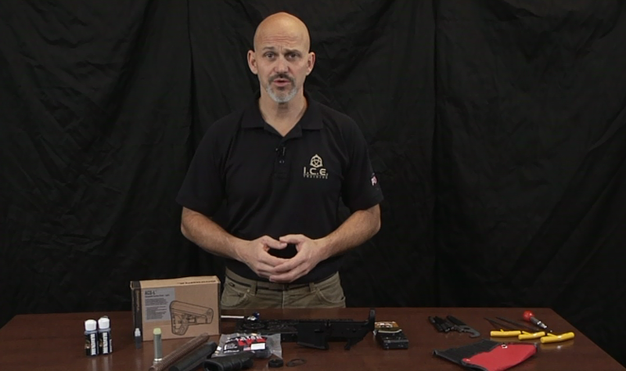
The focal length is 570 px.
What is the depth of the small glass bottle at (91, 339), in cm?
153.9
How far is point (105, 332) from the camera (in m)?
1.55
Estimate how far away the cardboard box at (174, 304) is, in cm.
164.8
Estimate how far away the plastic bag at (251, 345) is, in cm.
156.7
